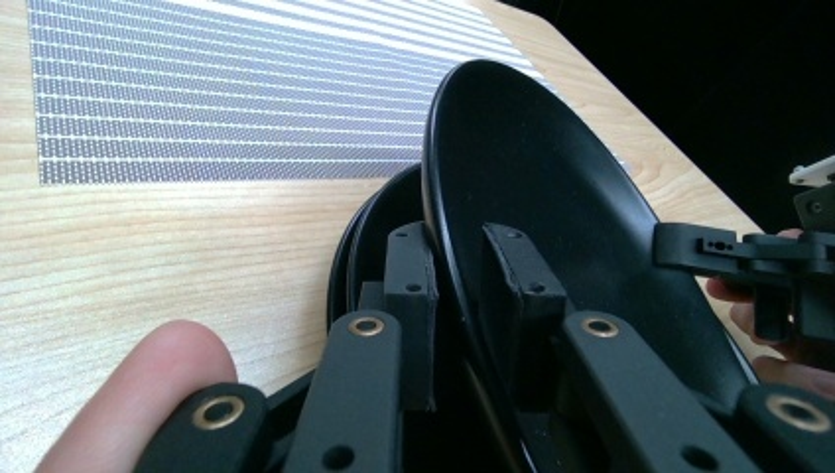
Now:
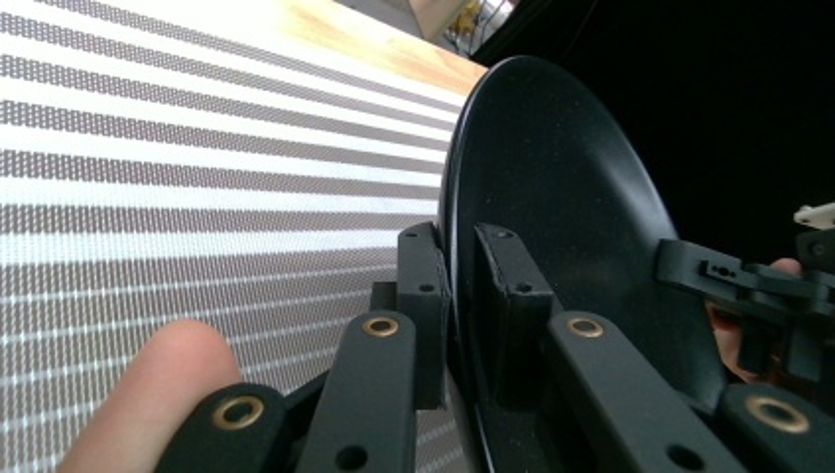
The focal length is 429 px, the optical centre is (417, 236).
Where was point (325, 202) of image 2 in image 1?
[342, 20]
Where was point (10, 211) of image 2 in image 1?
out of view
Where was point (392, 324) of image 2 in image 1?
on the gripper
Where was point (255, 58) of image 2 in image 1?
out of view
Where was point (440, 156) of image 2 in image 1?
[423, 19]
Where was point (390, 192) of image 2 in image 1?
[387, 26]
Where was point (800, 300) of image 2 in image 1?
moved
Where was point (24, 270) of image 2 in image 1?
[182, 6]
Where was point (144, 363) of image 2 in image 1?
on the gripper
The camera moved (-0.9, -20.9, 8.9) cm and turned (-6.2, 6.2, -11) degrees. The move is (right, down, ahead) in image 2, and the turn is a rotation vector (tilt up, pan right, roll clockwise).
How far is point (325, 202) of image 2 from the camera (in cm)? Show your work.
Same point in image 1: (342, 20)
Lens distortion: small
With the camera's turn undone = (342, 20) rotated by (6.2, -6.2, 11) degrees = (338, -63)
Parallax in y = -63 - 202 = -265 px
Pixels from centre = -63 - 236 = -299 px
Depth = (focal length * move down - pixels from centre * move ahead) / parallax = (429 * (-20.9) - (-299) * 8.9) / (-265) = (-8966.1 - (-2661.1)) / (-265) = -6305 / (-265) = 23.8 cm
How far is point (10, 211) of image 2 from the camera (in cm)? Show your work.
Same point in image 1: out of view, so can't triangulate
Estimated depth ~ 14.6 cm
